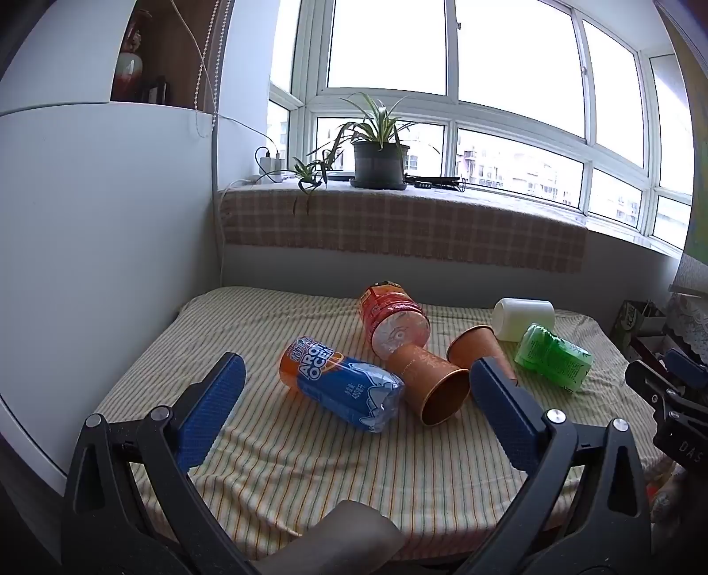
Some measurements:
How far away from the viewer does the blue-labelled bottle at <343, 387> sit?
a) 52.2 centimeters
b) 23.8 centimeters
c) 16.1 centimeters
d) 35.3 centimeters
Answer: b)
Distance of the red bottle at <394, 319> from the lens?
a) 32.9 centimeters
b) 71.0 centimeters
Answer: a)
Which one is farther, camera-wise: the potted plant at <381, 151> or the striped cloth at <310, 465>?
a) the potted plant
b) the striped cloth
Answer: a)
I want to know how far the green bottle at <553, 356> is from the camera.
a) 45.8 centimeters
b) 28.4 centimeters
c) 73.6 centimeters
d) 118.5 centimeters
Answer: b)
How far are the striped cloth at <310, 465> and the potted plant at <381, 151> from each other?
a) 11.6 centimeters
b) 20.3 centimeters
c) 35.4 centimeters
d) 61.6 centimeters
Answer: d)
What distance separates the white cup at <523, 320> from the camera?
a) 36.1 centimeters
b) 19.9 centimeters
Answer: a)
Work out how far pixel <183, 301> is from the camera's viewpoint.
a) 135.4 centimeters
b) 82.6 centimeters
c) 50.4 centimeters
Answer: c)
